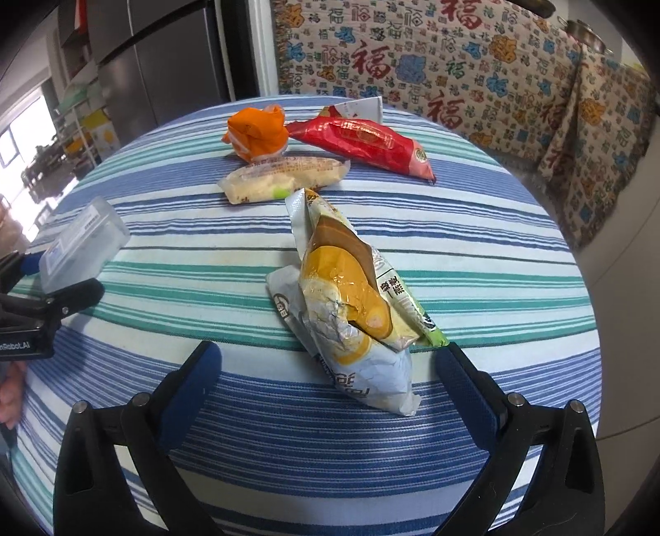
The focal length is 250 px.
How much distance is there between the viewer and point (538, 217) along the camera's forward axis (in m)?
0.179

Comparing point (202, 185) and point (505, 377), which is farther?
point (202, 185)

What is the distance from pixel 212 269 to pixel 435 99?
805 mm

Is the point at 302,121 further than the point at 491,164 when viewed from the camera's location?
Yes

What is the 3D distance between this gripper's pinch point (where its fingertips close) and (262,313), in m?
0.038

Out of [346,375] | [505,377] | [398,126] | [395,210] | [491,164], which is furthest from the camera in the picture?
[398,126]

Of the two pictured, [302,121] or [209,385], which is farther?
[302,121]

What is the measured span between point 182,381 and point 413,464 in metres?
0.101

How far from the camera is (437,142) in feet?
0.815

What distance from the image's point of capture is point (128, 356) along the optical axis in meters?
0.110

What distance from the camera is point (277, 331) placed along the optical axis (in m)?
0.124

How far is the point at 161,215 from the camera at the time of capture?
0.182m

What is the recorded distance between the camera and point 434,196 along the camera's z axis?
7.40 inches

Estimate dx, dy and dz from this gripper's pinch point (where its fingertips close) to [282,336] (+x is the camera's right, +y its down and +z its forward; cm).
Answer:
(-2.3, -0.5, -0.7)

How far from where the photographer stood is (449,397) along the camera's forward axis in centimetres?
10.1

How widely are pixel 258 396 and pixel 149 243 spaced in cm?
14.5

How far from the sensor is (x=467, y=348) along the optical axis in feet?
0.377

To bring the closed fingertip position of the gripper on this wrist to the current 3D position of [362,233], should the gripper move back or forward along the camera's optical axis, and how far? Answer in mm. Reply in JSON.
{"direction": "forward", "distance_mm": 33}

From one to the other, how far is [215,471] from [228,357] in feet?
0.194

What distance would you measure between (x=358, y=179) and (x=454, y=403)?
0.175 m

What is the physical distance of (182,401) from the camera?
0.069m

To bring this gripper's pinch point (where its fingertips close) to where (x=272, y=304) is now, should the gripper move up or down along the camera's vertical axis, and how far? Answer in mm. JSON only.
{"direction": "up", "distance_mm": 20}

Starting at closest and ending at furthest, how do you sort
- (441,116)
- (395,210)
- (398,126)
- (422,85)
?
1. (395,210)
2. (398,126)
3. (422,85)
4. (441,116)

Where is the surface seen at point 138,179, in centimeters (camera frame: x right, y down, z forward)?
(-22.5, -11.1, 22.6)

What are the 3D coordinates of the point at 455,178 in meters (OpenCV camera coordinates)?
(0.120, -0.089, 0.206)

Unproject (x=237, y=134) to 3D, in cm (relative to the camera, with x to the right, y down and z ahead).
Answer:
(-6.0, -9.3, 14.5)

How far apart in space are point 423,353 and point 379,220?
0.093 m
